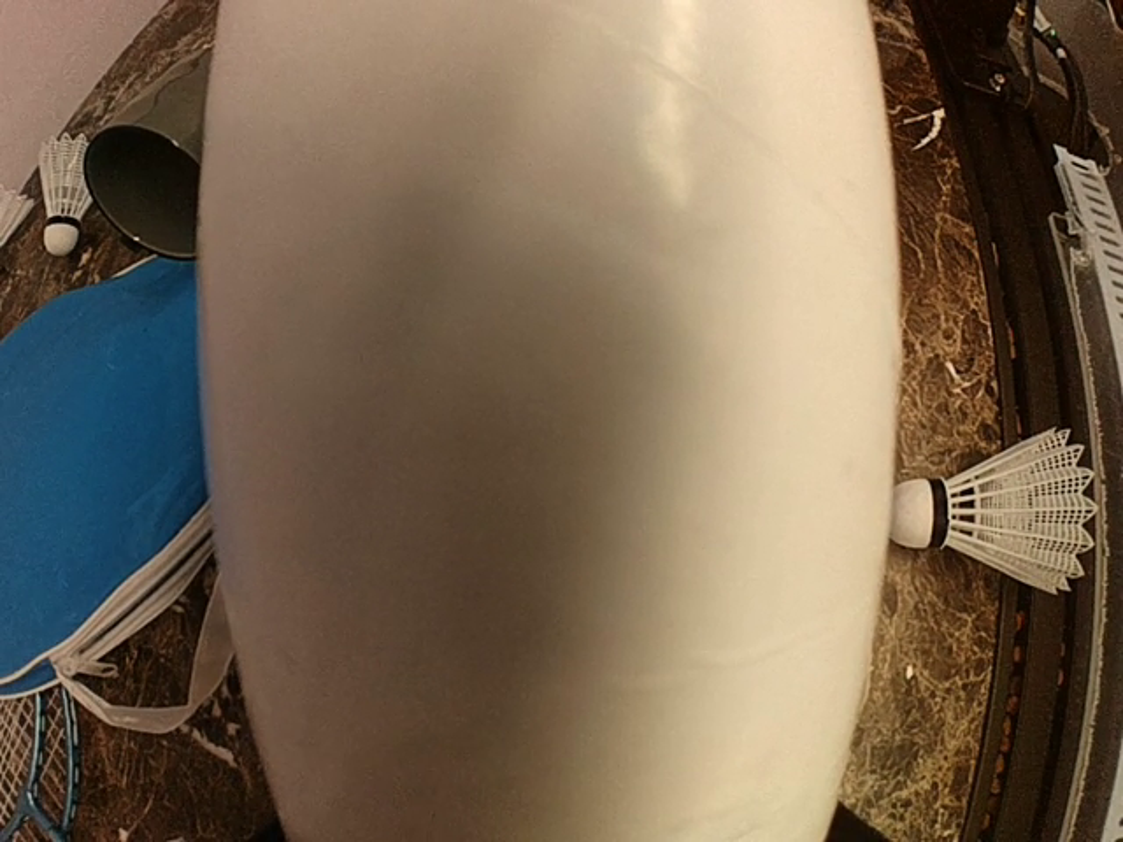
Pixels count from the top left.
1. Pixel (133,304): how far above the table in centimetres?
It's 3.4 centimeters up.
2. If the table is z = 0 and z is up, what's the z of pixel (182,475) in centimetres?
It's 2.8 centimeters up.
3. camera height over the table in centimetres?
It's 22.3 centimeters up.
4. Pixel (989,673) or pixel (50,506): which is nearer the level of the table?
It's pixel (989,673).
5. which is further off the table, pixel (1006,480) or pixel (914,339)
Pixel (1006,480) is higher.
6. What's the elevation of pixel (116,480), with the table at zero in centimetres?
Its height is 3.4 centimeters.
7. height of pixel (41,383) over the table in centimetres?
It's 3.7 centimeters up.
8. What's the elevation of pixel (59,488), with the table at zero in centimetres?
Its height is 3.9 centimeters.
